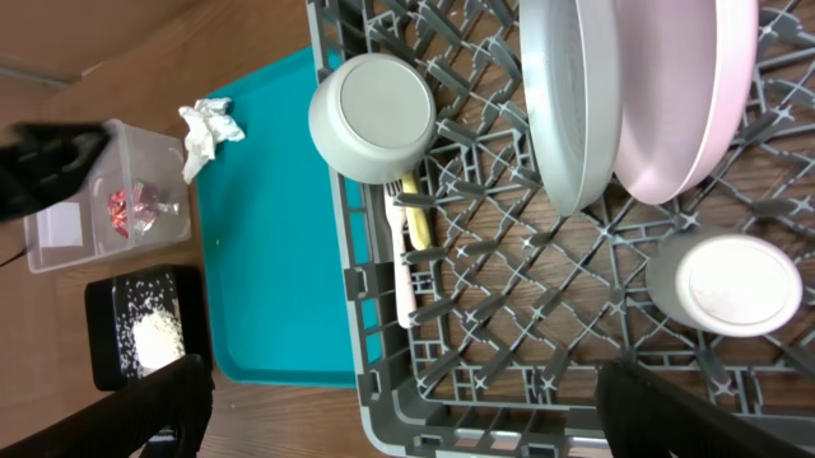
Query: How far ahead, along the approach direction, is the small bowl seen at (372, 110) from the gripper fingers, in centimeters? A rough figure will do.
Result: 29 cm.
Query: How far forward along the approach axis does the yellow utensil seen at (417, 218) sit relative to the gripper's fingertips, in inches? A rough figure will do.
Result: 12 in.
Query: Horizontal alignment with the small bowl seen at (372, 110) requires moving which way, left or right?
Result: Left.
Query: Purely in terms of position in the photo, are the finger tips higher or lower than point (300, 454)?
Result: Higher.
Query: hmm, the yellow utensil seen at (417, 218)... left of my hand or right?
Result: Right.
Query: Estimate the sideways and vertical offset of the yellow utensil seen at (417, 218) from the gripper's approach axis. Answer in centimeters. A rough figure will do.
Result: 1 cm right, 9 cm down.
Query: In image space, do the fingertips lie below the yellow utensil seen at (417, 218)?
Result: Yes.
